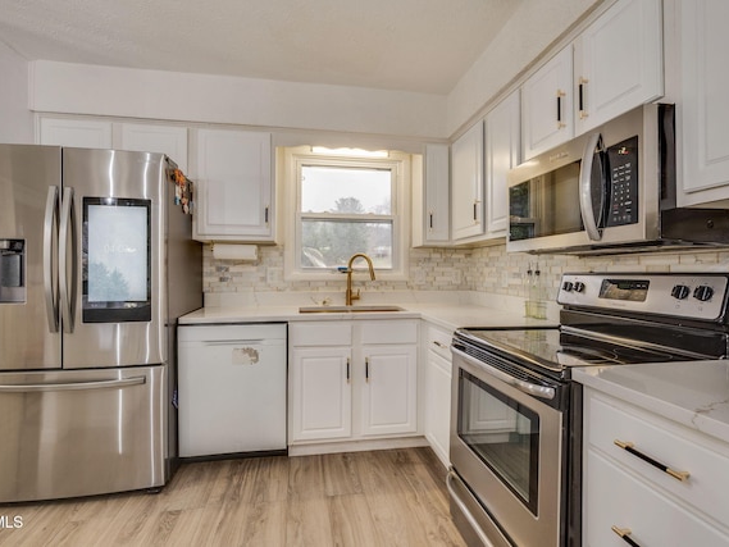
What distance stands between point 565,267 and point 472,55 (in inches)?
53.7

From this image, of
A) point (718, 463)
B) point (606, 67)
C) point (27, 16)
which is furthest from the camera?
point (27, 16)

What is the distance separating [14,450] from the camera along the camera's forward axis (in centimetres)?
188

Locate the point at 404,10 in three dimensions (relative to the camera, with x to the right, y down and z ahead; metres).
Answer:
(0.20, -1.31, 1.88)

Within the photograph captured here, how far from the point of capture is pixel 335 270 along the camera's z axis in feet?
9.81

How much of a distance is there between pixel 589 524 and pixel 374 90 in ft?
8.65

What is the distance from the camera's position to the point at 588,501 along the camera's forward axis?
1.01 metres

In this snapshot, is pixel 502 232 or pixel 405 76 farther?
pixel 405 76

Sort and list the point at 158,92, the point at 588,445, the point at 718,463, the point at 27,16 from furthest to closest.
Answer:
the point at 158,92
the point at 27,16
the point at 588,445
the point at 718,463

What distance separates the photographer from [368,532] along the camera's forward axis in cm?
170

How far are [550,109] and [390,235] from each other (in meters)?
1.62

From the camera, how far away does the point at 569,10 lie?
4.89ft

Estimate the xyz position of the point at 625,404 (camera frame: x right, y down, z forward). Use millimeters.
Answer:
(628, 314, 907)

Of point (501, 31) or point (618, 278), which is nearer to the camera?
point (618, 278)

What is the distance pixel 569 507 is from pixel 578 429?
0.22 m

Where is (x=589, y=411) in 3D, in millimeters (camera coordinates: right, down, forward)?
(612, 375, 1023)

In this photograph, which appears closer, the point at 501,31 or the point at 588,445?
the point at 588,445

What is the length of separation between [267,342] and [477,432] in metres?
1.33

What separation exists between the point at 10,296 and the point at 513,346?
2.35 meters

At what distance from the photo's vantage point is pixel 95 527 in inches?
68.6

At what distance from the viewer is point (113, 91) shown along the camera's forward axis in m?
2.41

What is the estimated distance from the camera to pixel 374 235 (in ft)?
10.1

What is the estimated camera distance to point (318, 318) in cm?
238
